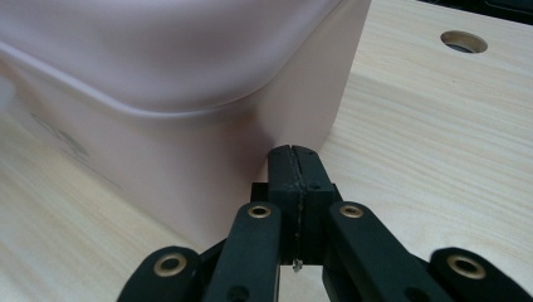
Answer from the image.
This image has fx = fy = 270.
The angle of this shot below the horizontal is 52°.
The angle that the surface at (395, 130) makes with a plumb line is 90°.
